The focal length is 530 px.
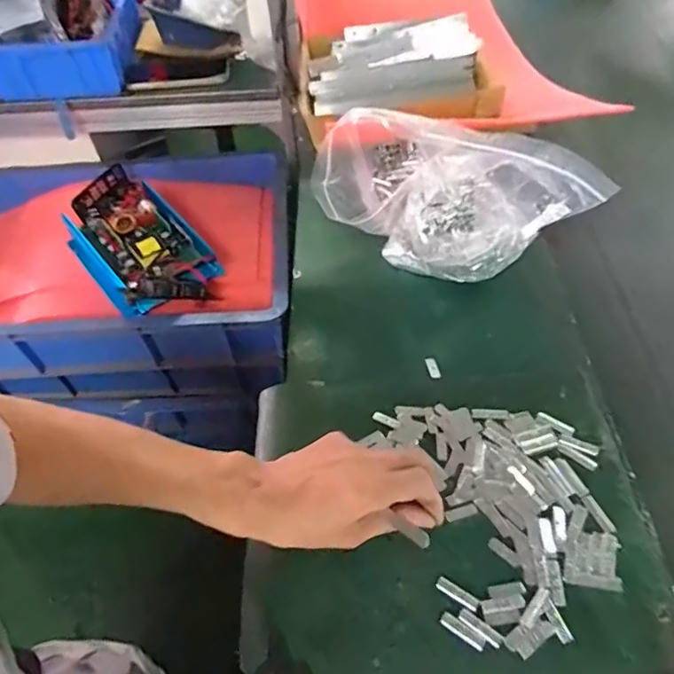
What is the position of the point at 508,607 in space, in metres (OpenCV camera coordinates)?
(0.120, 0.188, 0.368)

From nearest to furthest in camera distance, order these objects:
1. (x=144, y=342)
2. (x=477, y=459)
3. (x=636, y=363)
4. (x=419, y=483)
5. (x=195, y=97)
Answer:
(x=419, y=483), (x=477, y=459), (x=144, y=342), (x=195, y=97), (x=636, y=363)

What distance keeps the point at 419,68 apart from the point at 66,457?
0.621 metres

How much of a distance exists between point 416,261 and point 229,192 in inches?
21.67

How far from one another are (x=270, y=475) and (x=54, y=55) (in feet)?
2.458

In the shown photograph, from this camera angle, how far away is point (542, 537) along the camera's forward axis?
0.394 meters

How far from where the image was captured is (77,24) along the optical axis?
84.2 centimetres

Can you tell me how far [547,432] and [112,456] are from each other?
0.342 meters

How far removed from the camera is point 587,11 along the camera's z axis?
1.165 metres

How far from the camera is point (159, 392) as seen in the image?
0.889m

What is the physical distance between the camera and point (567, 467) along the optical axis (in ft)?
1.400

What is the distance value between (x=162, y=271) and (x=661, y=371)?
101.3 centimetres

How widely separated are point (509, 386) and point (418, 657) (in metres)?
0.247

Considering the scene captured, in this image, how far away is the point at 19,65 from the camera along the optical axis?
2.550 ft

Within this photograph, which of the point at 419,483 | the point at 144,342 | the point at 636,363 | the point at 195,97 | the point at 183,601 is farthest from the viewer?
the point at 636,363

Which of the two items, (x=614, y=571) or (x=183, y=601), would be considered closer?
(x=614, y=571)

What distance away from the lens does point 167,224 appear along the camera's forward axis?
0.836 m

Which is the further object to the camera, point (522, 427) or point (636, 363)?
point (636, 363)

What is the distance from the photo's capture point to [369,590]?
1.250 ft

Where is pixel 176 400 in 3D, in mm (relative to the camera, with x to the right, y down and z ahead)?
(-277, 109, 906)

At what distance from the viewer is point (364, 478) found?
350 mm

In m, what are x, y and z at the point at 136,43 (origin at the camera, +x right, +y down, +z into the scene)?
(-0.348, -0.510, 0.914)
